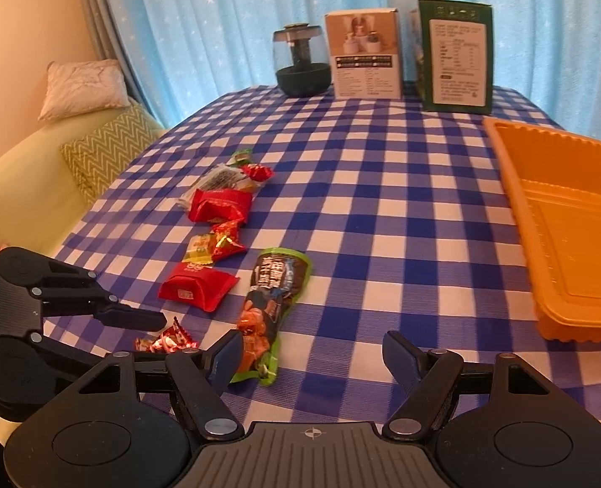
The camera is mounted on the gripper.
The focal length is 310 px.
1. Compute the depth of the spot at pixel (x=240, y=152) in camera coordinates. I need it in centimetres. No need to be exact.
44cm
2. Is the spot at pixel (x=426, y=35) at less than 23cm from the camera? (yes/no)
no
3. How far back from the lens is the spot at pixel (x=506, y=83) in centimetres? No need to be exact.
60cm
